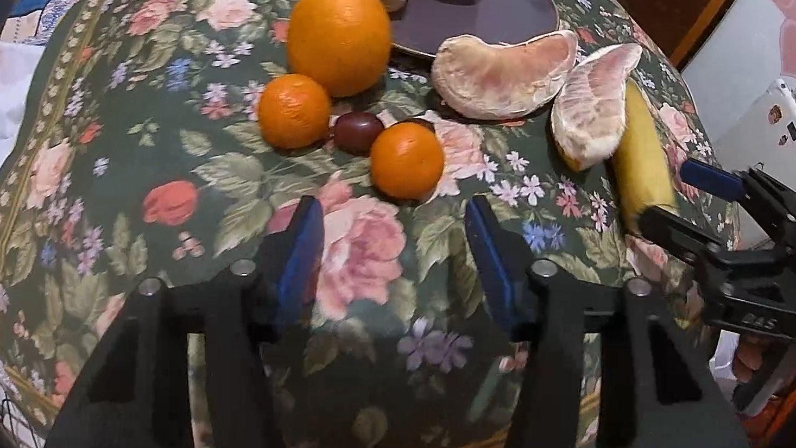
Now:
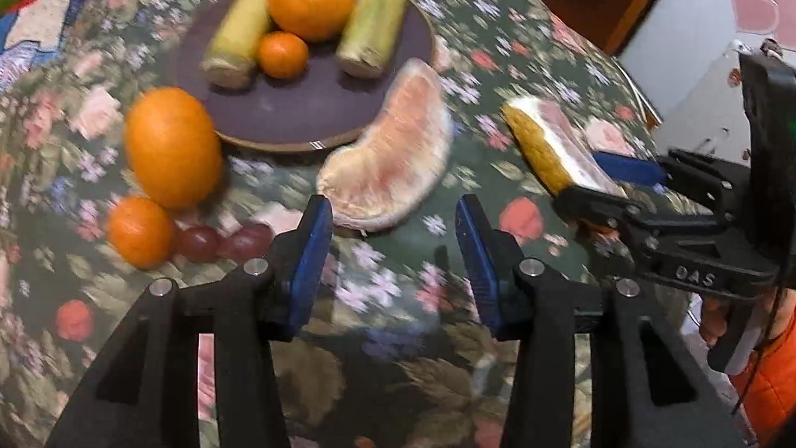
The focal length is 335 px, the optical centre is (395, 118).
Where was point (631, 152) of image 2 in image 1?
[694, 138]
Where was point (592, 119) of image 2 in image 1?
[664, 104]
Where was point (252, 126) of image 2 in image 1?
[407, 42]
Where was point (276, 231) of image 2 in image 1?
[436, 129]
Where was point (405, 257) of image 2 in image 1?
[547, 166]
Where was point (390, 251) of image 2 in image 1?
[535, 159]
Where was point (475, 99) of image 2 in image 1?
hidden
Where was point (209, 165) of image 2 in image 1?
[385, 56]
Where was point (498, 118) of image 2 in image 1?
hidden
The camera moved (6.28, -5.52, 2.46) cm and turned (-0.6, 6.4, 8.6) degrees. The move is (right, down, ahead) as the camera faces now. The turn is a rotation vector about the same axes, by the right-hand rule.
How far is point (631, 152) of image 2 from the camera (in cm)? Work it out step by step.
Same point in image 1: (694, 138)
Lens distortion: too large to triangulate
Estimated depth ≈ 24.2 cm
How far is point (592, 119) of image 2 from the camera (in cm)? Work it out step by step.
Same point in image 1: (664, 104)
Lens distortion: too large to triangulate
Estimated depth ≈ 26.0 cm
